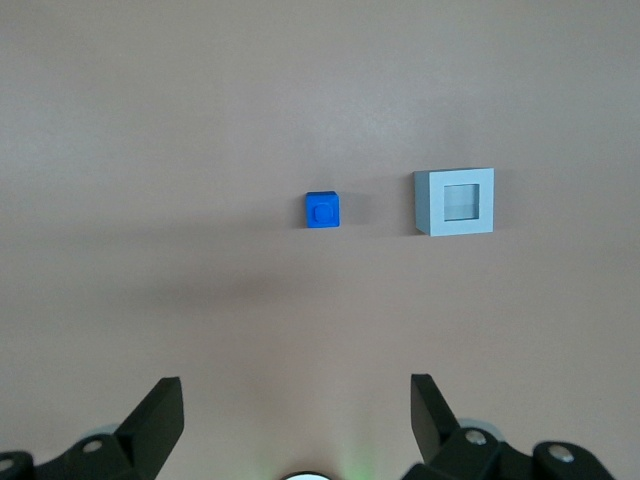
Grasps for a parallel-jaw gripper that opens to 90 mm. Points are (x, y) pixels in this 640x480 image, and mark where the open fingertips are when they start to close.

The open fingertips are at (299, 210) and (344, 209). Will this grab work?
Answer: Yes

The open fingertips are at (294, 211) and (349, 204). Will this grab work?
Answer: Yes

